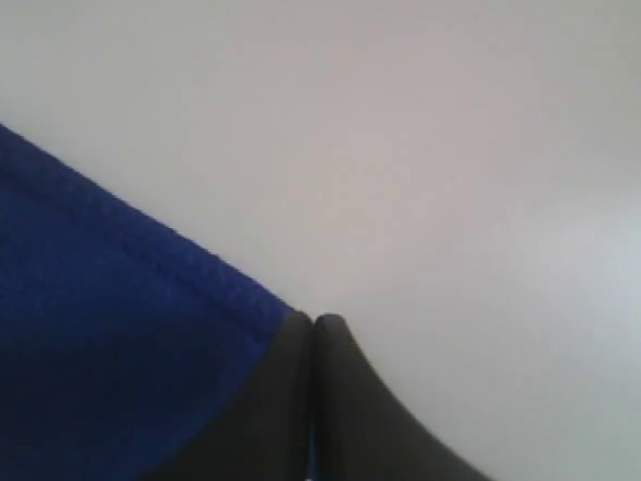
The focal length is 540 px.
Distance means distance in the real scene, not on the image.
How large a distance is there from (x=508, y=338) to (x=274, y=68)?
10.0 cm

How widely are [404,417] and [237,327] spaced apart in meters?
0.067

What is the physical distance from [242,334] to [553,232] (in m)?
0.094

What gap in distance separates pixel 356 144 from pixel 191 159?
45mm

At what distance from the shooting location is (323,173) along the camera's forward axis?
14.7cm

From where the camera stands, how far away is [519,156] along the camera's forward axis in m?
0.158

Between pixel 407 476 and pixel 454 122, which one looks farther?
pixel 454 122

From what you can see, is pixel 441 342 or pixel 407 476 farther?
pixel 441 342

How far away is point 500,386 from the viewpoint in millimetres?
157

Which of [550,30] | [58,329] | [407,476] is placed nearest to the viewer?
[407,476]

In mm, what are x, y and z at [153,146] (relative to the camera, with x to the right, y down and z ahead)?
(-43, -24, 138)

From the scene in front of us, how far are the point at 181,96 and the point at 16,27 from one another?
1.66 inches

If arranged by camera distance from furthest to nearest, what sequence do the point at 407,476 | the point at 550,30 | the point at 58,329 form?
the point at 550,30
the point at 58,329
the point at 407,476

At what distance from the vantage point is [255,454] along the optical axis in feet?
0.224

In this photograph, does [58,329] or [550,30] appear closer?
[58,329]

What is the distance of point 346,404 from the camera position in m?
0.082

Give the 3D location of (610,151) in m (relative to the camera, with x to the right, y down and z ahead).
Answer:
(0.087, -0.027, 0.163)

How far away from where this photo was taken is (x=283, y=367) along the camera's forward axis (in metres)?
0.092

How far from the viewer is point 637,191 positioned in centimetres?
16.5

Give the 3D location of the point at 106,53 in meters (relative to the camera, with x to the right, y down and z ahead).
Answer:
(-0.054, -0.048, 0.135)

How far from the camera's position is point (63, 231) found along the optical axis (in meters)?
0.129

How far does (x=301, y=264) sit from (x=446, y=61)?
71mm

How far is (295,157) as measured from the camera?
0.145 metres
